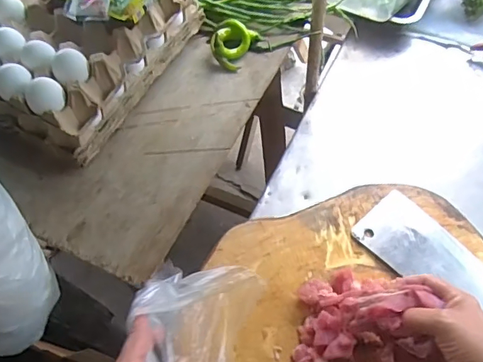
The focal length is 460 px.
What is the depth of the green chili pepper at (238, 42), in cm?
68.6
